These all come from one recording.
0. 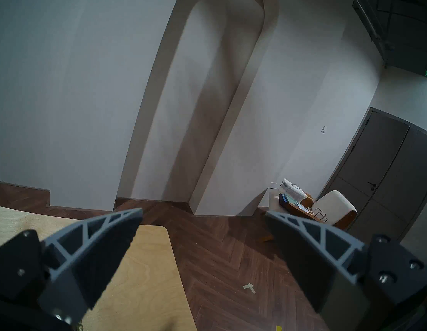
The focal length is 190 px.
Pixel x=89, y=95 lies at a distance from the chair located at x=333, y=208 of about 228.8 centimetres.
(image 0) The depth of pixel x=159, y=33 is 104.7 centimetres.
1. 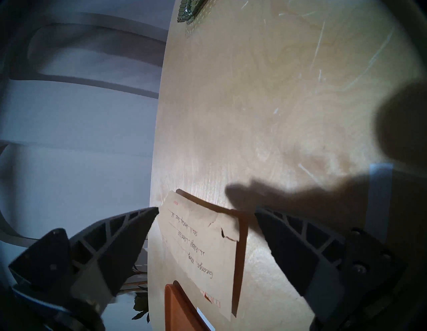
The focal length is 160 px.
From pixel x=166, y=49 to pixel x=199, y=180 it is 48.5 centimetres.
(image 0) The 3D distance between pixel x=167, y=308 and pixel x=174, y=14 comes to 160.1 centimetres.
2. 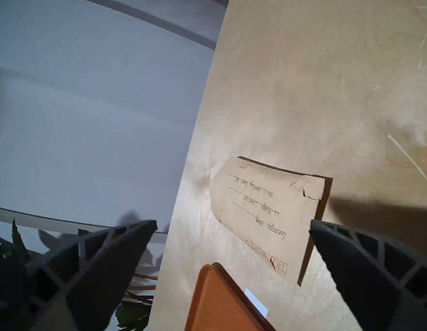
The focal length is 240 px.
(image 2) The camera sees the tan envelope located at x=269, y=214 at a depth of 22.4 centimetres.
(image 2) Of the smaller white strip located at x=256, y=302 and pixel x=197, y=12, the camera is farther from pixel x=197, y=12.
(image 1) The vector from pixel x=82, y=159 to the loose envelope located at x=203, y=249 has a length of 150.5 centimetres.
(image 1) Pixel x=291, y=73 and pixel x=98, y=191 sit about 156.6 centimetres from each other.
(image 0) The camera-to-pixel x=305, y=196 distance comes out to 206.5 centimetres.
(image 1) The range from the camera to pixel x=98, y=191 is 127.3 centimetres.
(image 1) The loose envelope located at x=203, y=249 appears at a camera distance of 14.6 centimetres.
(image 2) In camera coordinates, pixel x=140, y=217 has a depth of 160.1 centimetres.
